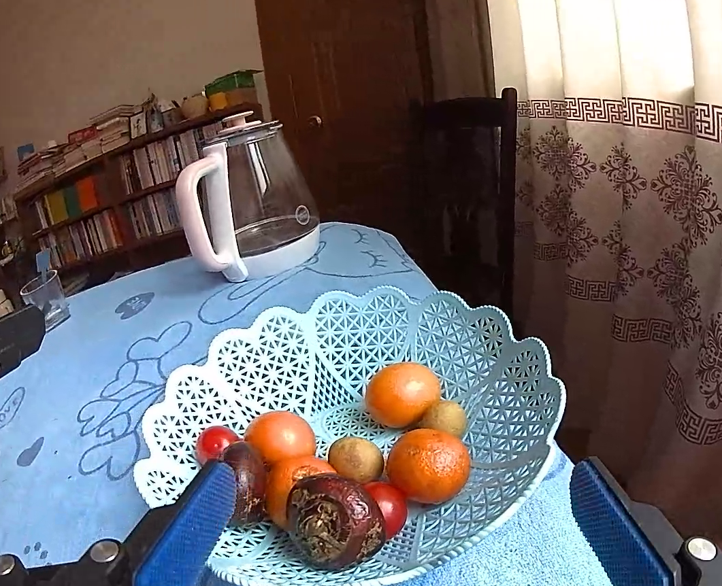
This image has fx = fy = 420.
Prompt: Order the curtain at (710, 105) and the spot at (430, 243) by distance to the camera: which is closest?
Response: the curtain at (710, 105)

Prompt: Need the closer of the spot at (473, 35) and the spot at (359, 117) to the camera.
Response: the spot at (473, 35)

Prompt: Compare the depth of the spot at (647, 26) and the spot at (300, 420); which is closer to the camera?
Response: the spot at (300, 420)

